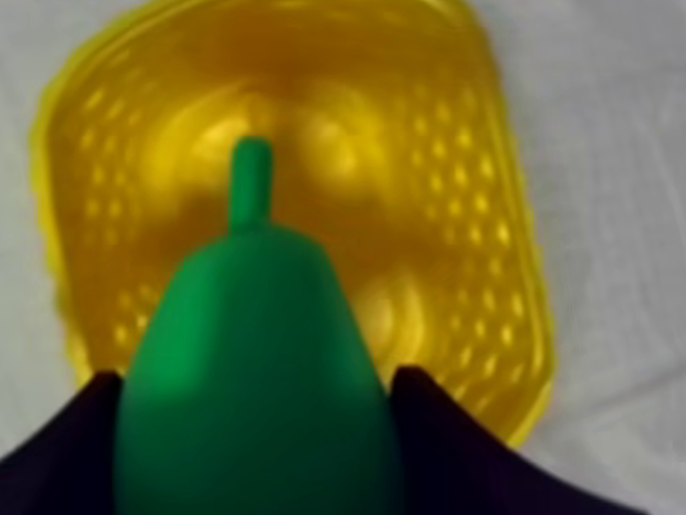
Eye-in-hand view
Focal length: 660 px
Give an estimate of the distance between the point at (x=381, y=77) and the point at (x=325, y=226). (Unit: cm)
8cm
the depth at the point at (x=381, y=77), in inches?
12in
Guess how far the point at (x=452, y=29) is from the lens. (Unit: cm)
24cm
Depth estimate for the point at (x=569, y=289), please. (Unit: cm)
35cm
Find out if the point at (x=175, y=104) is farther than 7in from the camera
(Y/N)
Y
